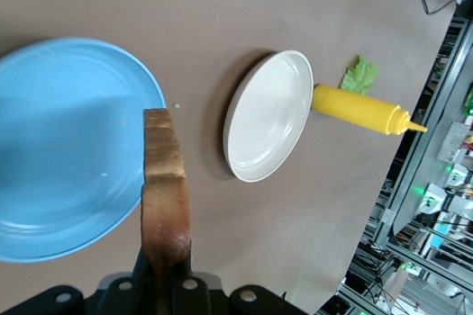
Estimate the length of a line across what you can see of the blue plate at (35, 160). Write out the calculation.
Real span ~ 19.1 cm
Edges: (11, 261), (71, 39)
Span in the image = sqrt((71 - 11)**2 + (261 - 39)**2) = 230 px
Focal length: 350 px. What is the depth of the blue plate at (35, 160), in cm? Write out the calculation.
Depth = focal length * real span / span in the image = 350 * 19.1 / 230 = 29.1 cm
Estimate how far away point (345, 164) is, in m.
0.895
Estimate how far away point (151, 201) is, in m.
0.138
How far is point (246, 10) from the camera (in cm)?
42.1
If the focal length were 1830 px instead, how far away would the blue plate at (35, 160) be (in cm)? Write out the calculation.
Depth = focal length * real span / span in the image = 1830 * 19.1 / 230 = 152.0 cm
